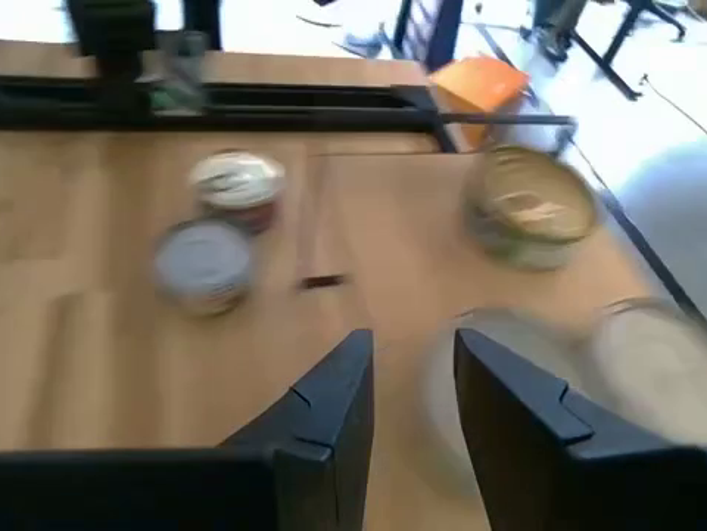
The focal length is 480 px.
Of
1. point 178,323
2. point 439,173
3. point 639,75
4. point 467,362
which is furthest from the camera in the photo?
point 639,75

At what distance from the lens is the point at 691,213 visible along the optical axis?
82.93 inches

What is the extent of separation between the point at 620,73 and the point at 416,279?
305.8cm

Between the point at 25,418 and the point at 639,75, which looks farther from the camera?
the point at 639,75

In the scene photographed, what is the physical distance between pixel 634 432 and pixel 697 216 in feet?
8.439

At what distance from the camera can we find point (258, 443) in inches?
2.36

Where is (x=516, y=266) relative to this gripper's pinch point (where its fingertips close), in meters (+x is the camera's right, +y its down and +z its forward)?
(0.087, -0.018, 0.187)

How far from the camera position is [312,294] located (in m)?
0.440

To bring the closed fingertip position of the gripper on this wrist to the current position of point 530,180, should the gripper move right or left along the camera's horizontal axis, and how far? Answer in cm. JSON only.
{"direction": "right", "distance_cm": 10.0}

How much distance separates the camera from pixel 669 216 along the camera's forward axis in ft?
6.802

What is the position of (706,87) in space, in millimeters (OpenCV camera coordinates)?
(2240, -1129, 2905)

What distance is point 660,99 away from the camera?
276.8 centimetres

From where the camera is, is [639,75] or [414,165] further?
[639,75]

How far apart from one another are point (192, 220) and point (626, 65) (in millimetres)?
3308

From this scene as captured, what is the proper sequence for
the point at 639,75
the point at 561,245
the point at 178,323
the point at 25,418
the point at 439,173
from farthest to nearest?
the point at 639,75 → the point at 439,173 → the point at 178,323 → the point at 25,418 → the point at 561,245

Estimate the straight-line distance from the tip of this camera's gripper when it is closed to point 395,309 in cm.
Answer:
33.6

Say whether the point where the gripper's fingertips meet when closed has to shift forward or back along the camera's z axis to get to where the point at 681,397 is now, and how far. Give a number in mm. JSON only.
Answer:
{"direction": "forward", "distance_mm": 107}

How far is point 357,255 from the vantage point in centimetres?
47.7

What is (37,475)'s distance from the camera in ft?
0.119

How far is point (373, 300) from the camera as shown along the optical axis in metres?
0.445

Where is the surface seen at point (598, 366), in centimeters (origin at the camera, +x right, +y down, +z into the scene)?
(12.0, 4.9, 22.7)

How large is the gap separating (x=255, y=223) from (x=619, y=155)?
238.2 centimetres

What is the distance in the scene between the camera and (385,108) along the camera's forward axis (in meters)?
0.640

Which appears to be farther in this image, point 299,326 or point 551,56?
point 551,56

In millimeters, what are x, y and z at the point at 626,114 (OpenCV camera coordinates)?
(1528, -845, 2589)

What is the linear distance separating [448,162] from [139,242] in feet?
1.201

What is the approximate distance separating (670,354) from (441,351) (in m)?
0.115
